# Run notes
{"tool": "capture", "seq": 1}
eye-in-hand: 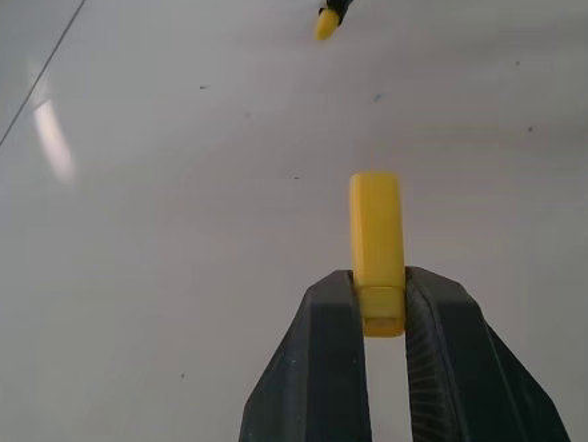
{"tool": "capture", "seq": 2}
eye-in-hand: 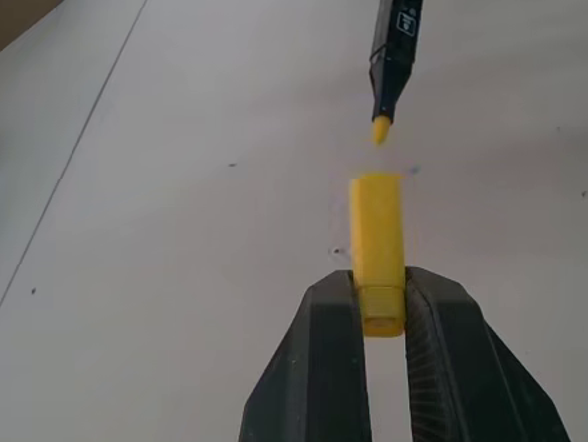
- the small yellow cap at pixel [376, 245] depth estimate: 9.6 centimetres
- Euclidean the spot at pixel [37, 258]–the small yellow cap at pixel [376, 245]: 26.4 centimetres
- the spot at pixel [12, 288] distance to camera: 30.0 centimetres
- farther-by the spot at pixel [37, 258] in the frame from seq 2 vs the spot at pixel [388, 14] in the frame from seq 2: 17.6 centimetres
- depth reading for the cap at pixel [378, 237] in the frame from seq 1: 9.8 centimetres
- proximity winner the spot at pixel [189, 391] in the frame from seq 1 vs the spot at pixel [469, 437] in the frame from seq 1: The spot at pixel [469, 437] in the frame from seq 1
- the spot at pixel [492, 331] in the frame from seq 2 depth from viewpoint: 7.2 centimetres
